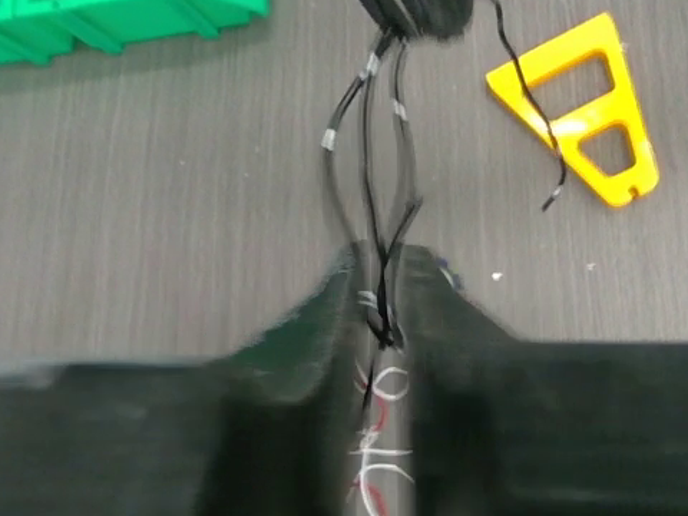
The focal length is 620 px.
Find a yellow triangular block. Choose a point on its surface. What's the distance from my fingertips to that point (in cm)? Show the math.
Where the fingertips would meet: pixel (388, 254), depth ≈ 14.9 cm
Yellow triangular block: pixel (589, 43), depth ≈ 43.3 cm
Forward = object depth − fingertip depth = 43.3 − 14.9 = 28.4 cm
Right of the fingertips ≈ 13.5 cm
Down from the fingertips ≈ -11.2 cm
Straight-line distance = √(forward² + right² + down²) = √(28.4² + 13.5² + (-11.2)²) = 33.4 cm
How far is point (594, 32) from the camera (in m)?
0.434
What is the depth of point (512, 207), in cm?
43.2
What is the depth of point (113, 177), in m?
0.503
